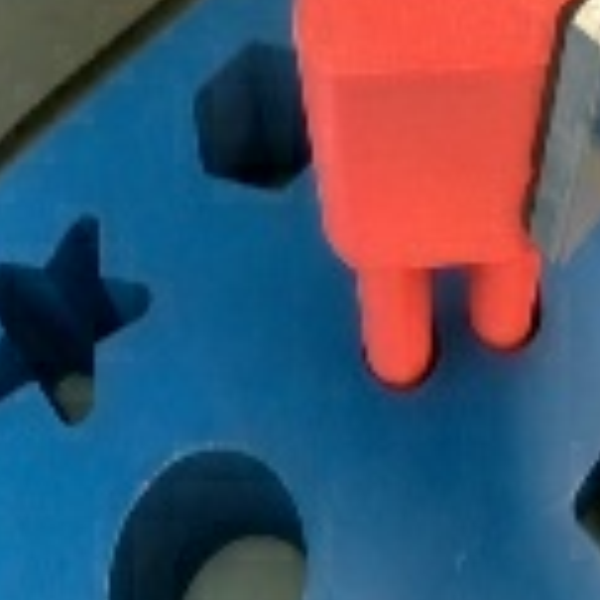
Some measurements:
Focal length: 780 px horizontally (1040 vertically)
- the point at 250,275 depth from viewpoint: 20.0 cm.
- the point at 200,473 depth from viewpoint: 19.1 cm.
- the point at 275,364 depth from viewpoint: 18.9 cm.
- the point at 190,171 depth from viewpoint: 21.5 cm.
- the point at 572,295 depth from viewpoint: 18.5 cm.
- the point at 57,225 depth from viewpoint: 21.4 cm.
- the point at 151,200 depth value: 21.3 cm.
